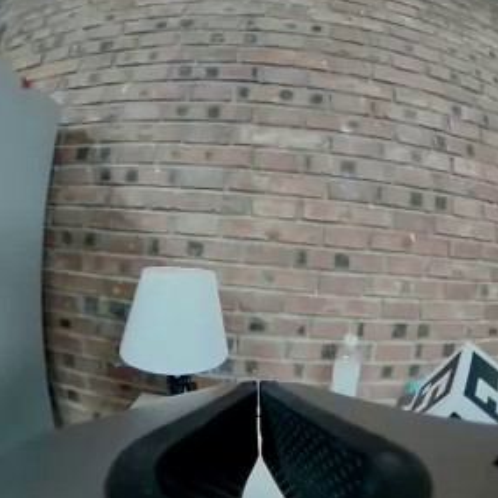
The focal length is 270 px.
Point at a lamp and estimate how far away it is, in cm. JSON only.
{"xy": [174, 335], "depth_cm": 43.7}
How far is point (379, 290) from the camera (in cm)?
64.4
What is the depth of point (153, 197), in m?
0.630
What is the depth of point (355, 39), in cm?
62.0
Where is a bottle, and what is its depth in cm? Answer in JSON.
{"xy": [346, 369], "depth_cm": 59.6}
